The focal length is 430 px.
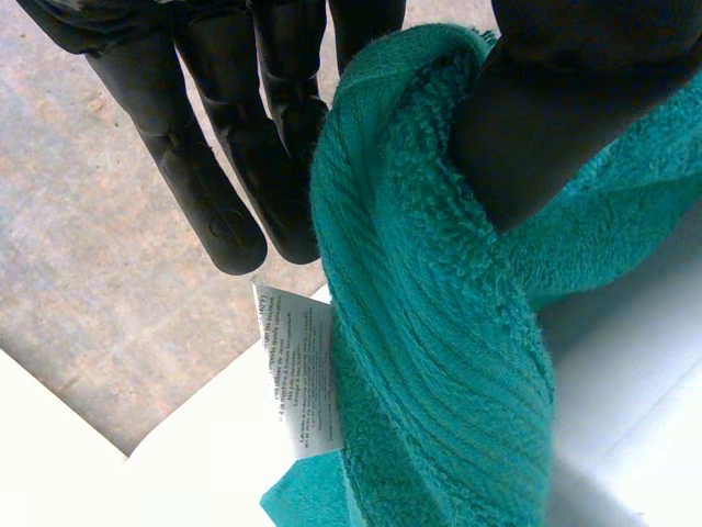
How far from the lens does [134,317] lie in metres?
0.64

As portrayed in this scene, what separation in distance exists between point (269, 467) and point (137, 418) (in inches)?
15.09

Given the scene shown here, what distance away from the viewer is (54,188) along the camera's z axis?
1.936 feet

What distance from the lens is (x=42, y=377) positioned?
0.62 metres

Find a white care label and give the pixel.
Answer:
(298, 374)

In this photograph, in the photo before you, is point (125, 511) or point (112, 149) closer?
point (125, 511)

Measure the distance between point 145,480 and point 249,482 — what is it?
23.5cm

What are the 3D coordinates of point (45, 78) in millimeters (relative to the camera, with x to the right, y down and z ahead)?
(-409, -252, 569)

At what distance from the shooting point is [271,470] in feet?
1.25

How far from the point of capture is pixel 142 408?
665mm

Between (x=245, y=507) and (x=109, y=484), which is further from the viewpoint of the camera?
(x=109, y=484)

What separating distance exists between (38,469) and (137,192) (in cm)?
36.8

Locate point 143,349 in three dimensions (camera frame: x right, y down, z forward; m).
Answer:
(-0.318, 0.126, 0.652)

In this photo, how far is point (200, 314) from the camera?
66.7 centimetres

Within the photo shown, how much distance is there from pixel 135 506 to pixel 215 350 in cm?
24.0

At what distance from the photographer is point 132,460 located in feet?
2.03

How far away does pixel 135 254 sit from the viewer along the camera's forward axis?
63.0cm

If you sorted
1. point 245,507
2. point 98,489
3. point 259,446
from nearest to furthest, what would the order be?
point 245,507
point 259,446
point 98,489
